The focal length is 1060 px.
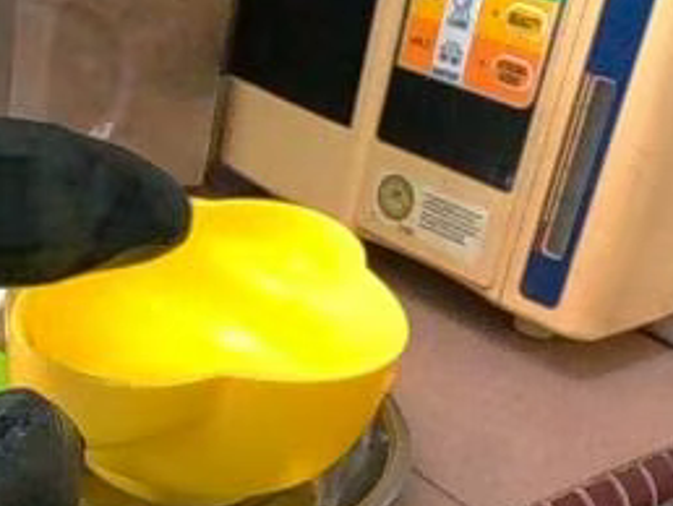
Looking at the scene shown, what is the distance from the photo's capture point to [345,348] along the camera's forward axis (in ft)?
0.977

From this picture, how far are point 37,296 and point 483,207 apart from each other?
20.0 cm

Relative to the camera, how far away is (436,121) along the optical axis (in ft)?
1.399

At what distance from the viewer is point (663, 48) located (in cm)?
36.8

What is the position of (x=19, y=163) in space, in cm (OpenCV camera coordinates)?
(-5.6, -1.6, 18.7)

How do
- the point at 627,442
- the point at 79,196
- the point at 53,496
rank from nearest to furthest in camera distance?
1. the point at 53,496
2. the point at 79,196
3. the point at 627,442

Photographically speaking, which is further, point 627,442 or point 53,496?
point 627,442

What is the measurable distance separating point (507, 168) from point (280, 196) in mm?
136

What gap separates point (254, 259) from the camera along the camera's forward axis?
32.5 centimetres

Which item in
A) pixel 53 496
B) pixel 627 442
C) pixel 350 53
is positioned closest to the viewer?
pixel 53 496

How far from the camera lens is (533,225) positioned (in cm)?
40.4

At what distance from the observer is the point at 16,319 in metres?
0.258

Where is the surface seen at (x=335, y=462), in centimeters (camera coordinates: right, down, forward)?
(0.0, 5.5, 27.1)

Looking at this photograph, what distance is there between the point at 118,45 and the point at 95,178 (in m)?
0.266

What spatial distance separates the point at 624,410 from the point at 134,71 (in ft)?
0.817

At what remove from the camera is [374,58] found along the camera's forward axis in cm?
44.4

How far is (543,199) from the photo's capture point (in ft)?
1.312

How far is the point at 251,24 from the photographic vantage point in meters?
0.494

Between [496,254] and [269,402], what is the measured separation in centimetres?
19.5

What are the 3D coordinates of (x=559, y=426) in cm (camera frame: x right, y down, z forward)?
(8.1, 6.3, 38.0)

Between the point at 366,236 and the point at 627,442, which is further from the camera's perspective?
the point at 366,236

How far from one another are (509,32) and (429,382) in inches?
5.22
